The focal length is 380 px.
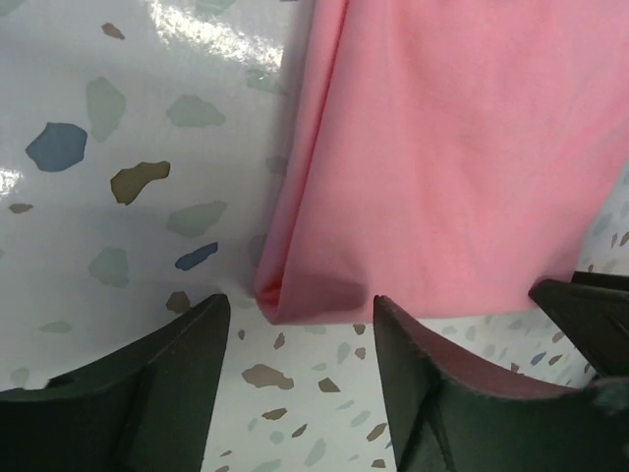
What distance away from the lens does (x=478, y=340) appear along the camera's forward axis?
0.259m

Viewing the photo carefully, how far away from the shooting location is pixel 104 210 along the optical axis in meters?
0.117

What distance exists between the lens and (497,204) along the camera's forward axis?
18.3 cm

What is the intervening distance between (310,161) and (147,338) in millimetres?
79

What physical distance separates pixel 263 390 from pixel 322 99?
13.4 centimetres

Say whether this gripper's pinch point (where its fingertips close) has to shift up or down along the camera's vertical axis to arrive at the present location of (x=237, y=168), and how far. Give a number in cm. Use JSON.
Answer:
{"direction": "up", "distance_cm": 4.9}

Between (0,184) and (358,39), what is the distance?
0.113 meters

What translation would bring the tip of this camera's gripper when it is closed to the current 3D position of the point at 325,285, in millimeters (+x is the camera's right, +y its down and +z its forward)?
(10, -6, 8)

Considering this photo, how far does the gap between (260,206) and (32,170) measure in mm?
69

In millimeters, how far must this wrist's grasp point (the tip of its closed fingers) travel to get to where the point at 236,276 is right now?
27

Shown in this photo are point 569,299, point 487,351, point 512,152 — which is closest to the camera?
point 512,152

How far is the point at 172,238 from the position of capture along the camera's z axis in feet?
0.429

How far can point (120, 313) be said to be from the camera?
13.3cm

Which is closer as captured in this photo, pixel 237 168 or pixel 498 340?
pixel 237 168

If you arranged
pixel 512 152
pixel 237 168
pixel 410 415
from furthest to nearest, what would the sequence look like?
pixel 512 152
pixel 237 168
pixel 410 415

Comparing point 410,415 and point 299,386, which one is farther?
point 299,386

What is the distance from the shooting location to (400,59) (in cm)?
13.2

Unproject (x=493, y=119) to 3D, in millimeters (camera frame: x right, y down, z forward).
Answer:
(72, -50, 157)

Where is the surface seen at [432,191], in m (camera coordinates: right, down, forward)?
(0.048, -0.020, 0.163)

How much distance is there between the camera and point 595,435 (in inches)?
1.42

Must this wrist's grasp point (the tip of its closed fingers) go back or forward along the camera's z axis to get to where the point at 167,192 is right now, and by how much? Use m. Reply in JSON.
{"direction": "back", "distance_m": 0.024}

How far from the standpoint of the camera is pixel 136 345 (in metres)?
0.094

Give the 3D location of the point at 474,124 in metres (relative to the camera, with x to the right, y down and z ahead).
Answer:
(0.062, -0.047, 0.155)

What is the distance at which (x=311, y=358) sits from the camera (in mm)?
188

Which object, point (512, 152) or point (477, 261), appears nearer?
point (512, 152)

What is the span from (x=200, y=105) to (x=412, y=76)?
7.5 cm

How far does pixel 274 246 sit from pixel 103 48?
0.082 metres
